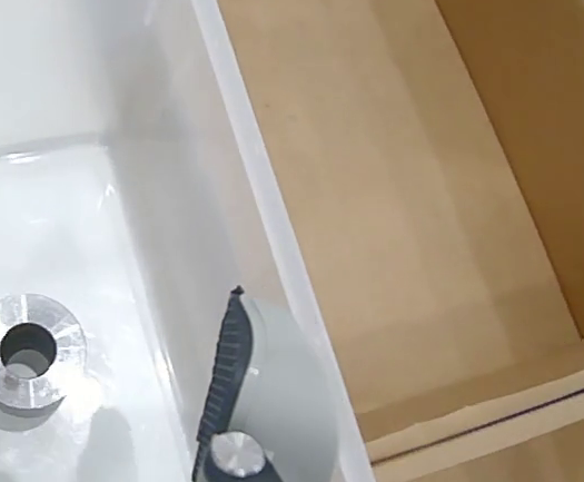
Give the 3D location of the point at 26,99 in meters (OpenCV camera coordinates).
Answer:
(-0.103, -0.058, 0.200)

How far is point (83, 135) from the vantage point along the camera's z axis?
0.24 m

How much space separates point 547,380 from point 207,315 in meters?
0.13

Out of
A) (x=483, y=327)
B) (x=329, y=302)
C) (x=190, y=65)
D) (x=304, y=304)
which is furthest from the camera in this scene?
(x=483, y=327)

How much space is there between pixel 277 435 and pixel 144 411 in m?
0.13

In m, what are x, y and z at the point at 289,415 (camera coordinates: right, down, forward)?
(0.000, 0.032, 0.101)

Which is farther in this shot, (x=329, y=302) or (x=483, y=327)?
(x=483, y=327)

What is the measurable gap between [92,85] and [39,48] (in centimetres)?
3.2

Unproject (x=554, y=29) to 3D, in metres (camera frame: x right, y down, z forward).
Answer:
(0.122, -0.100, 0.317)

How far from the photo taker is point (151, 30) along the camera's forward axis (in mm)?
189

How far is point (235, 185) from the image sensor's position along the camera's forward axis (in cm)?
16.2

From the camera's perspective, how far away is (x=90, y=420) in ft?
0.66

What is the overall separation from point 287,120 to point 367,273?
0.09 metres

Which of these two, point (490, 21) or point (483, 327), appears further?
point (490, 21)

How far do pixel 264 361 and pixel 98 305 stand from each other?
138 mm

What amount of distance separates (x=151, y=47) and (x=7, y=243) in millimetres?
99

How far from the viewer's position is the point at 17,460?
18.1cm

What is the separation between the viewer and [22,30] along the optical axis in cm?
16.9

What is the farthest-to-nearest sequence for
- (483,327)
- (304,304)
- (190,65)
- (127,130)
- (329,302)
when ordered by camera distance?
(483,327), (329,302), (127,130), (190,65), (304,304)

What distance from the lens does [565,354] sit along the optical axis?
0.28 metres

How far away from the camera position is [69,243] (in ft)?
0.73

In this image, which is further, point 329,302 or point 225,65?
point 329,302

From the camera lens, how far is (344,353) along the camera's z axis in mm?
257
